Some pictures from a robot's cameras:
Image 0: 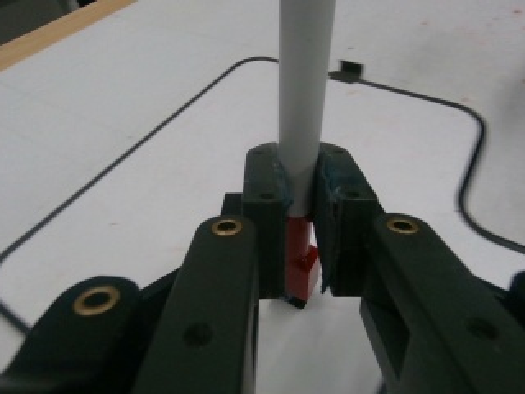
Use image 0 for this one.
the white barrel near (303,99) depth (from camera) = 0.084 metres
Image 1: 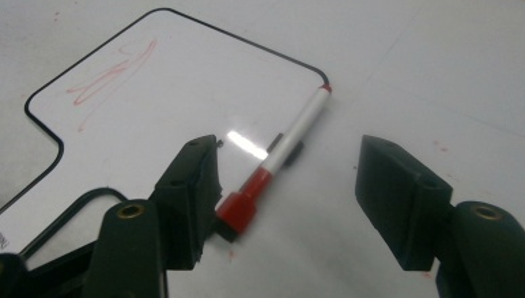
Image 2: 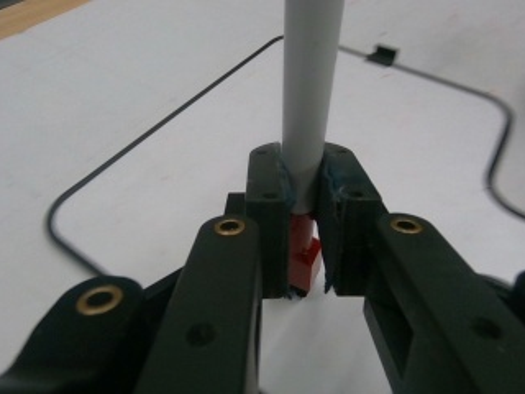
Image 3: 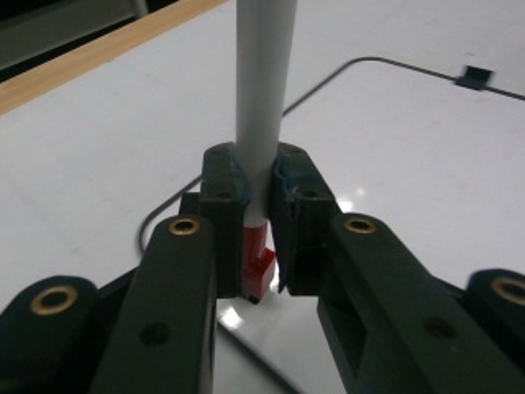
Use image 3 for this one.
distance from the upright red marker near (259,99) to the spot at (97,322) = 0.059 metres
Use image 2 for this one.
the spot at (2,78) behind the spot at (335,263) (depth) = 0.154 metres
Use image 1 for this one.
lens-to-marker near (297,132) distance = 0.192 metres
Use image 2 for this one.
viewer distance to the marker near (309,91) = 0.083 metres
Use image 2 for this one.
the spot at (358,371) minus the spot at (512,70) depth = -0.116 metres
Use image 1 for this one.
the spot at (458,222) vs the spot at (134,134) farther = The spot at (134,134)
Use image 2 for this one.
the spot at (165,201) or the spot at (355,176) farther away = The spot at (165,201)
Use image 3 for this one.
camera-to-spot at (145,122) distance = 0.226 metres
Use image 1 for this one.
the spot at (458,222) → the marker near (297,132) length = 0.130 metres
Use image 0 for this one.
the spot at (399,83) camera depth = 0.223 metres
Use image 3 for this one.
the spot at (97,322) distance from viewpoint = 0.058 metres
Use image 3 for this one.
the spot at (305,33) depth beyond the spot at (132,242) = 0.135 metres
